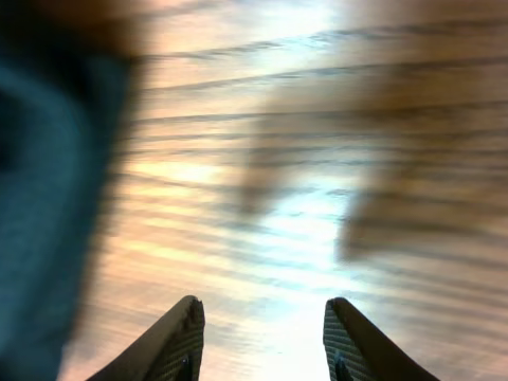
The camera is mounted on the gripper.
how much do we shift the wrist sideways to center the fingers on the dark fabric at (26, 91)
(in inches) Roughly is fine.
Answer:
Left: 3 in.
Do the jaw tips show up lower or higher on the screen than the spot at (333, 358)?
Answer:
Higher.
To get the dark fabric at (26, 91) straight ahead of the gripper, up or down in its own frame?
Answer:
Up.
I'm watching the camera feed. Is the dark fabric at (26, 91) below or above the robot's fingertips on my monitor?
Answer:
Above.
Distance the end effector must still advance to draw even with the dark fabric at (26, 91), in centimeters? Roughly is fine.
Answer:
~3 cm.
